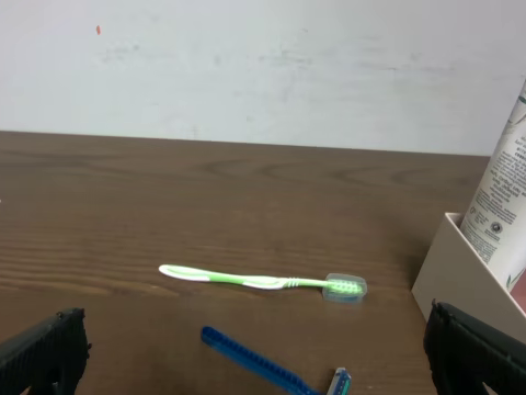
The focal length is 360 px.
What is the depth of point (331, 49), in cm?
54.0
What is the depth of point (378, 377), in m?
0.264
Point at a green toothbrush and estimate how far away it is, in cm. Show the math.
Location: (345, 289)
Edge pixels: (176, 278), (366, 289)
Size in pixels = sqrt((366 - 176)^2 + (289 - 278)^2) = 190 px
Actual size: about 17.6 cm
Distance from the camera = focal length * actual size / size in pixels = 360 * 17.6 / 190 = 33.3 cm
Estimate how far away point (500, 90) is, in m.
0.579
